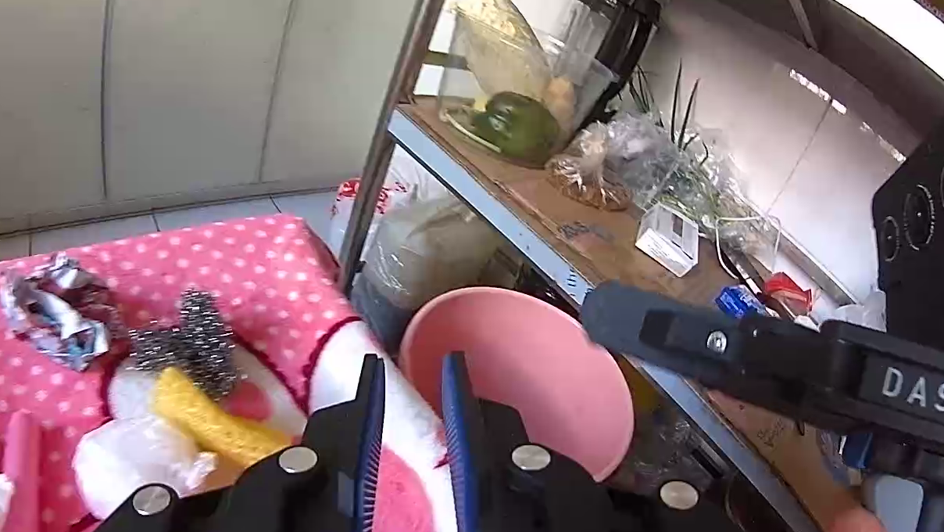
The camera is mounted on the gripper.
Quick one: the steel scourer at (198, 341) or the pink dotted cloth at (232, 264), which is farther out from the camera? the pink dotted cloth
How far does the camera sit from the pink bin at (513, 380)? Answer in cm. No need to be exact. 53 cm
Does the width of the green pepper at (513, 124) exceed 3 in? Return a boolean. true
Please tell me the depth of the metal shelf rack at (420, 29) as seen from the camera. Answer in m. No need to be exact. 0.60 m
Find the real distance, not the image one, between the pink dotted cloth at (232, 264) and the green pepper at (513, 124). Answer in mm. 385 mm
